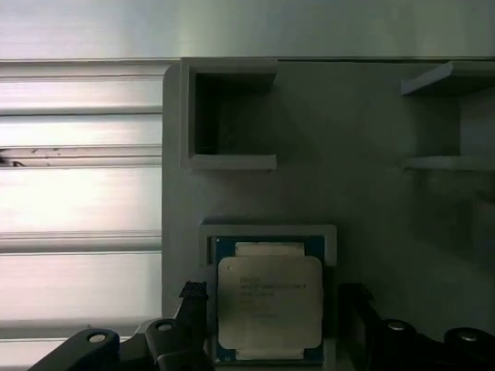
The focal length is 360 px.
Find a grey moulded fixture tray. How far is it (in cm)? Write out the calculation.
Location: (494, 114)
Edge pixels: (472, 61), (472, 170)
Apparent size = 170 − 61 = 109 px
Physical size ≈ 3.9 cm
Depth = focal length × physical size ÷ apparent size = 360 × 3.9 ÷ 109 = 12.9 cm
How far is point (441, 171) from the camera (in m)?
0.16
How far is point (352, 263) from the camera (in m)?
0.16
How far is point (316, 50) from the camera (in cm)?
16.9
